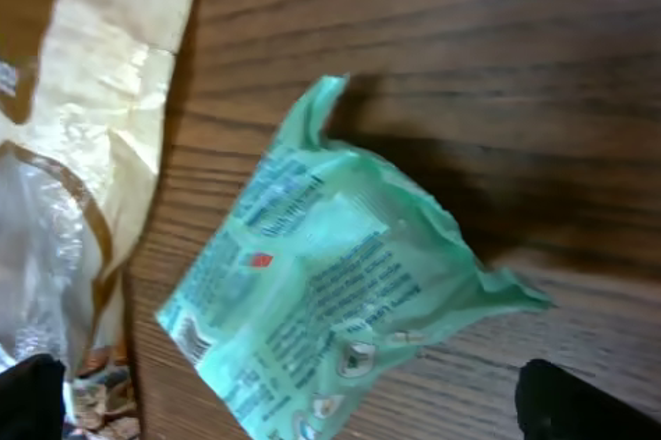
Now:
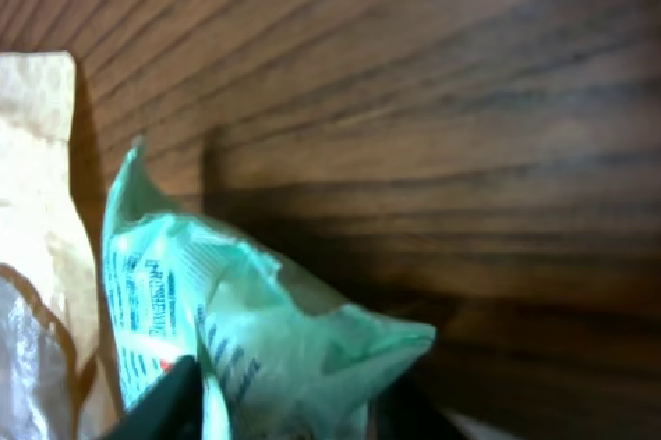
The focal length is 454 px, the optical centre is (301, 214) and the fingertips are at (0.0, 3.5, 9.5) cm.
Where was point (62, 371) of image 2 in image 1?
[93, 276]
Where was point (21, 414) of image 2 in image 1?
[30, 315]
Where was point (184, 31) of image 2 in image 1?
out of view
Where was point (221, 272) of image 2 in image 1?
[400, 212]
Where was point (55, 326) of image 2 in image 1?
[102, 232]
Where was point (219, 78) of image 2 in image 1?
[380, 34]
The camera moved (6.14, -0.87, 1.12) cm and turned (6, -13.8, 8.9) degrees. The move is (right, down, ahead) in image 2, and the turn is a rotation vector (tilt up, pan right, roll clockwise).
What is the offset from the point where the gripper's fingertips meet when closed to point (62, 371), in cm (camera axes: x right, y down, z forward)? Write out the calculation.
In image 1: (93, 276)
Lens distortion: small
Corrected for the turn = (93, 276) rotated by (-6, 13.8, -8.9) degrees = (226, 341)
Disparity in x = 226 − 62 = 164 px
Pixels from centre = 226 − 301 = -75 px
Depth = (focal length × move right − pixels from centre × move ahead) / disparity = (454 × 6.14 − (-75) × 1.12) / 164 = (2787.56 − (-84)) / 164 = 2871.56 / 164 = 17.5 cm
Right of the camera = (x − centre x) × depth / focal length = (62 − 301) × 17.5 / 454 = -9.2 cm
Down from the camera = (y − centre y) × depth / focal length = (371 − 214) × 17.5 / 454 = 6.1 cm
Offset = (right, down, depth) − fingertips = (-9.2, 6.1, 17.5) − (0.0, 3.5, 9.5) = (-9.2, 2.6, 8.0) cm
Between the fingers? no
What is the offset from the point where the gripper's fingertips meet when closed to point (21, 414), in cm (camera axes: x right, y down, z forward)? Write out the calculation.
In image 1: (30, 315)
Lens distortion: small
Corrected for the turn = (30, 315) rotated by (-6, 13.8, -8.9) degrees = (176, 384)
Disparity in x = 176 − 21 = 155 px
Pixels from centre = 176 − 301 = -125 px
Depth = (focal length × move right − pixels from centre × move ahead) / disparity = (454 × 6.14 − (-125) × 1.12) / 155 = (2787.56 − (-140)) / 155 = 2927.56 / 155 = 18.9 cm
Right of the camera ≈ -11.8 cm
Down from the camera ≈ 8.4 cm
Offset = (right, down, depth) − fingertips = (-11.8, 8.4, 18.9) − (0.0, 3.5, 9.5) = (-11.8, 4.9, 9.4) cm
Between the fingers? no
